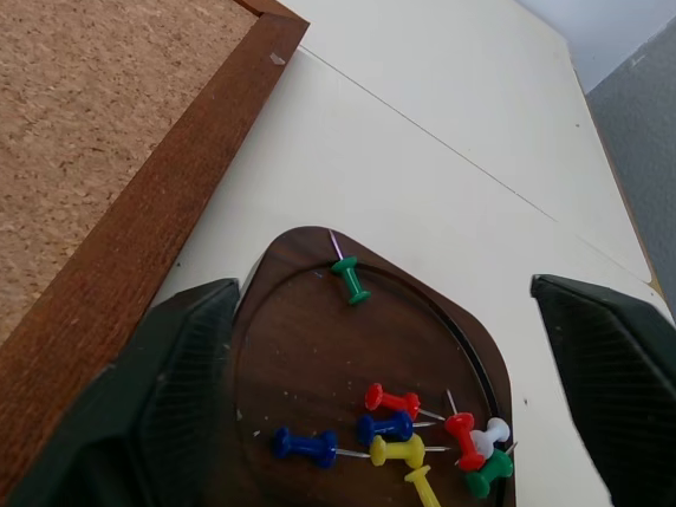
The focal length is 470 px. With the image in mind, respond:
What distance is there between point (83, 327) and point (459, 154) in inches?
8.62

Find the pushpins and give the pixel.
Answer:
(392, 421)

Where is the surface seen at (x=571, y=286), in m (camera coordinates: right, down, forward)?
(0.046, 0.006, 0.090)

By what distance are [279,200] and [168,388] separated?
9.8 centimetres

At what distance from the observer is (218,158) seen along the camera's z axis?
134 millimetres

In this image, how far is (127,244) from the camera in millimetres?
106

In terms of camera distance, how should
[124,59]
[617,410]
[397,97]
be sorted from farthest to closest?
[397,97] > [124,59] > [617,410]

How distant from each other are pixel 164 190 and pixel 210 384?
5.7 cm

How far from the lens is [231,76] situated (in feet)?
0.52

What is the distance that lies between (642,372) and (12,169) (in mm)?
128

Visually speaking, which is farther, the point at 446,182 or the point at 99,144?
the point at 446,182

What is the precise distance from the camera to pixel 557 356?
0.09 m

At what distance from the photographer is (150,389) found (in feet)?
0.21

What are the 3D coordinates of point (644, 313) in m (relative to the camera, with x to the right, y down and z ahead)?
(0.050, 0.010, 0.076)

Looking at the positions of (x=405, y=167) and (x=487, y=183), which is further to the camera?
(x=487, y=183)

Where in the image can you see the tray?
(287, 358)

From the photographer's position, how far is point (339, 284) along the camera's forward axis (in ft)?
0.50

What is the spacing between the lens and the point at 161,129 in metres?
0.13

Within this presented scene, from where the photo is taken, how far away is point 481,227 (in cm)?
23.3
